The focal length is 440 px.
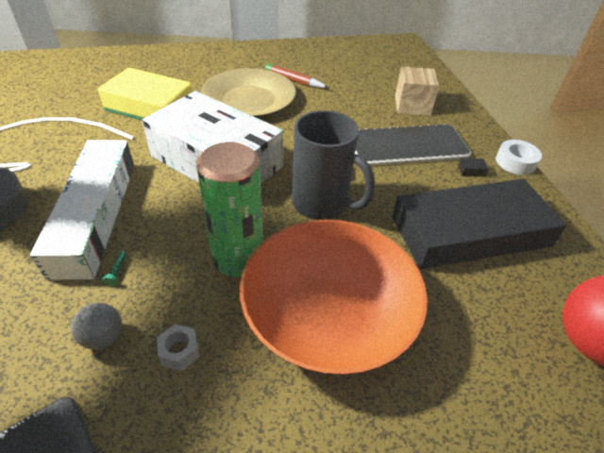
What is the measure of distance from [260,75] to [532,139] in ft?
6.005

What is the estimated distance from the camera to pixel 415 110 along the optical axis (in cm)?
67.3

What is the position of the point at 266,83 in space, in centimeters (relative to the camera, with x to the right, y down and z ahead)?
(-5.7, -23.2, 71.1)

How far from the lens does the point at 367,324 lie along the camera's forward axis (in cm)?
40.9

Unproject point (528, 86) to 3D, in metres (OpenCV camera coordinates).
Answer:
(1.285, -0.793, 2.479)

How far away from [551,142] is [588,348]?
203.1cm

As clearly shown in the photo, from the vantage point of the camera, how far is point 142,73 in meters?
0.663

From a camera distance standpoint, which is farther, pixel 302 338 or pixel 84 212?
pixel 84 212

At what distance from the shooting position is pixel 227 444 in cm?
33.6

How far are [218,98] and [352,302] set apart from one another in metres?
0.408

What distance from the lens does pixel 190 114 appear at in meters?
0.551

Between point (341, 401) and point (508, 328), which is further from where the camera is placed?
point (508, 328)

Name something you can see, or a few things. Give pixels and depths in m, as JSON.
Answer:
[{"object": "plate", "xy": [250, 90], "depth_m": 0.703}, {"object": "block", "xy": [473, 167], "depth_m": 0.568}, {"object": "sponge", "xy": [141, 93], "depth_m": 0.621}, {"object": "box", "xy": [475, 223], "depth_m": 0.465}]

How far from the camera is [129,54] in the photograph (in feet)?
2.570

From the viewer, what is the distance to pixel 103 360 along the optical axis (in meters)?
0.380

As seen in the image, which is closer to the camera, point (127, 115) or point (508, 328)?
point (508, 328)

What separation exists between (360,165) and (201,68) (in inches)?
17.42

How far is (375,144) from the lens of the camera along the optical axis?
0.604m
